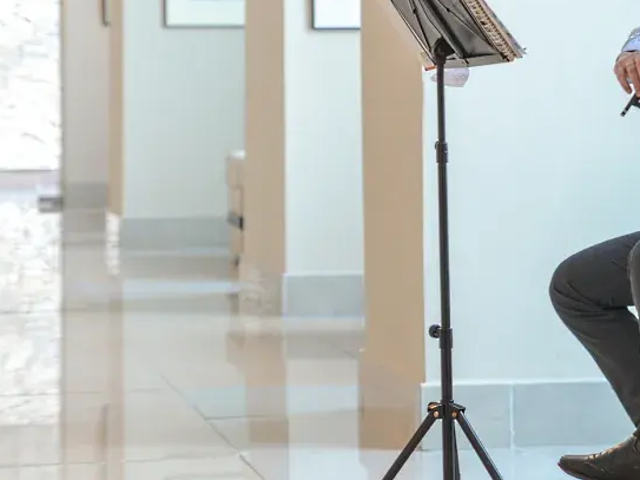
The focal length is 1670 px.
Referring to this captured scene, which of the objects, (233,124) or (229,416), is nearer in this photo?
(229,416)

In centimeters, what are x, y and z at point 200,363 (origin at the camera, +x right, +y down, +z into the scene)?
(-36, 37, 504)

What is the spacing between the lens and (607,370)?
3105 millimetres

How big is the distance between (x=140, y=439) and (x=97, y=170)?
845 centimetres

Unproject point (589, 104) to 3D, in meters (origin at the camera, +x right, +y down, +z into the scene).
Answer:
(0.60, -0.30, 3.69)

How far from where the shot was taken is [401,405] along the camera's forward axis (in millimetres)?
3914

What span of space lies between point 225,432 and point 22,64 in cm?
1022

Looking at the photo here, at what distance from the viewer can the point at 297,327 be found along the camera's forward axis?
5.80m

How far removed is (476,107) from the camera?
144 inches

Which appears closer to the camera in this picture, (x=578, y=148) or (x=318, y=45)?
(x=578, y=148)

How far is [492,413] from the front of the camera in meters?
3.69

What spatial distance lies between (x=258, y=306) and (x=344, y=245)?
1.46 feet

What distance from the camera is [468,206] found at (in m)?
3.67

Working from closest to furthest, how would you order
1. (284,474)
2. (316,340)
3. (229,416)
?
(284,474)
(229,416)
(316,340)

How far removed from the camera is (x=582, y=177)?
146 inches

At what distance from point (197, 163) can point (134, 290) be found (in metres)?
1.98

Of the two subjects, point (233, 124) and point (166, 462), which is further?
point (233, 124)

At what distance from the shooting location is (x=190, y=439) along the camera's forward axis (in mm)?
3898

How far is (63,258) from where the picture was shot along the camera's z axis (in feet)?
26.8

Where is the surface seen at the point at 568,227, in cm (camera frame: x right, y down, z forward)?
(55, -3, 370)

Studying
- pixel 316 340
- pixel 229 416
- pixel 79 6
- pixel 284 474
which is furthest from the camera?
pixel 79 6

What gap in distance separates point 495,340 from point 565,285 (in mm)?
618

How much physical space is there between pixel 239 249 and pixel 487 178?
4.09 m
